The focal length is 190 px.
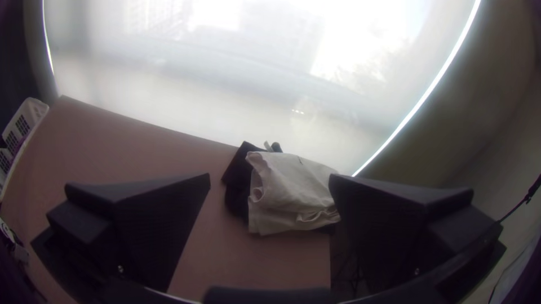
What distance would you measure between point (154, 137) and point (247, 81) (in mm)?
352

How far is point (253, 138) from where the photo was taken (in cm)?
76.6

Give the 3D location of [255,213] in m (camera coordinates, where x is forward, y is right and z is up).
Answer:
(0.434, -0.037, -0.204)

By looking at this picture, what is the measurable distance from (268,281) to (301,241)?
14.5cm

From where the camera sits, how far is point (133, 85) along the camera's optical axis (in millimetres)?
613

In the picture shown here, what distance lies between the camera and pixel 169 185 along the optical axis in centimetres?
6.5

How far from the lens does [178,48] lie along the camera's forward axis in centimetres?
51.5

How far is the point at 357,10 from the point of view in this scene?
39.9cm

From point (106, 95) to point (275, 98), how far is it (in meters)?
0.777

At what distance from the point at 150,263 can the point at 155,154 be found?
547mm

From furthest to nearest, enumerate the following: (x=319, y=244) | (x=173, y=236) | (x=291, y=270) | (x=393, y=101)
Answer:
(x=393, y=101) > (x=319, y=244) > (x=291, y=270) > (x=173, y=236)

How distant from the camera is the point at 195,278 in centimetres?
31.5

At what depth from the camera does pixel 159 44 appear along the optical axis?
0.502 meters

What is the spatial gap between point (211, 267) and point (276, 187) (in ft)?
0.834

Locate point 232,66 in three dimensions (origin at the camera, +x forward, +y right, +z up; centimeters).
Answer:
(55.9, -11.7, 18.9)

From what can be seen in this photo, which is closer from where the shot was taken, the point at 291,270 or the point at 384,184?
the point at 384,184

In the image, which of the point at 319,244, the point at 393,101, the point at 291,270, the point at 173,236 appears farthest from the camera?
the point at 393,101

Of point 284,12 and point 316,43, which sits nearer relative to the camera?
point 284,12

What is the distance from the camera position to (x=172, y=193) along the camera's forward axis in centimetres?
6.6

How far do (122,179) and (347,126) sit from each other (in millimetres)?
780

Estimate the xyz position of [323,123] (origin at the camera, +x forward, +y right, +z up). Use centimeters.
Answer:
(69.7, 19.2, 2.0)

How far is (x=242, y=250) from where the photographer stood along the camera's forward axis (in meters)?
0.400

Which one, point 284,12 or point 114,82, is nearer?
point 284,12
